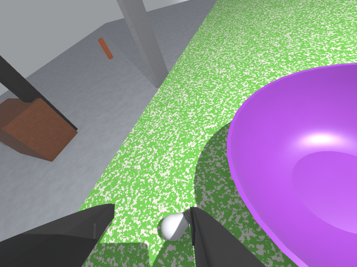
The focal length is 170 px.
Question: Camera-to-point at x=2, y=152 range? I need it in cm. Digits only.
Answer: 177.3

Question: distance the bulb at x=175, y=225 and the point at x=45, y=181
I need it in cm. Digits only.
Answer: 154.6

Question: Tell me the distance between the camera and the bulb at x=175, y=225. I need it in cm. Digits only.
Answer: 14.5

